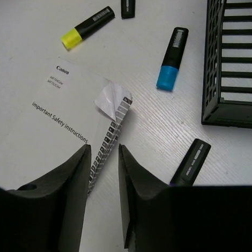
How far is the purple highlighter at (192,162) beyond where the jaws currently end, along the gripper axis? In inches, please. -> 2.4 inches.
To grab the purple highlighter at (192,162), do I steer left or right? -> Right.
